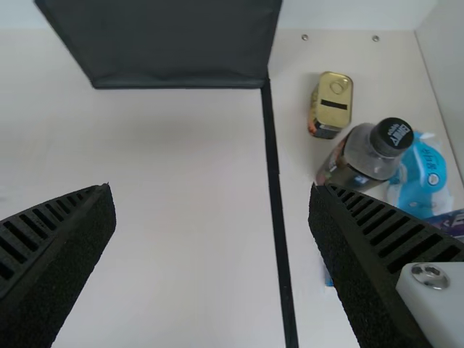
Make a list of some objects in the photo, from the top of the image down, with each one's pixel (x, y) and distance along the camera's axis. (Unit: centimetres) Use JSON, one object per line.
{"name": "gold tin can", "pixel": [330, 110], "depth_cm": 44.5}
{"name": "clear plastic bottle", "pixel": [369, 156], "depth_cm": 32.3}
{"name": "blue plastic package", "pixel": [418, 188], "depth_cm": 40.1}
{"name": "blue plastic package", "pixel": [328, 281], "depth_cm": 40.1}

